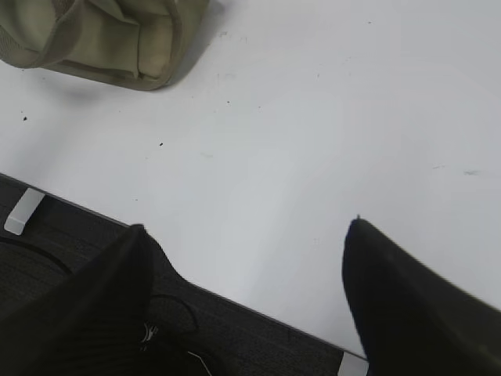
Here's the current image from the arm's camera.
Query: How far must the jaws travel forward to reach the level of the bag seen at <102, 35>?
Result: Approx. 31.4 cm
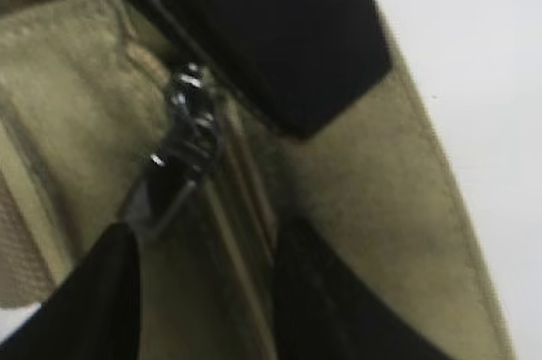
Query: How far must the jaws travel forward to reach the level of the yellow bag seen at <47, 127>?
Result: Approx. 2.2 cm
